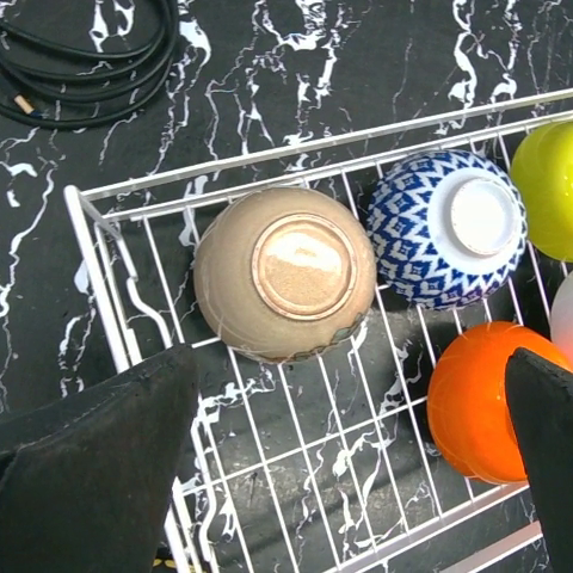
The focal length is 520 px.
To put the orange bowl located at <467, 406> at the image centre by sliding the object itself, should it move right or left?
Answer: Left.
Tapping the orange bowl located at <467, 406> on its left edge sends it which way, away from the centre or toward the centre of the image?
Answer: Away from the centre.
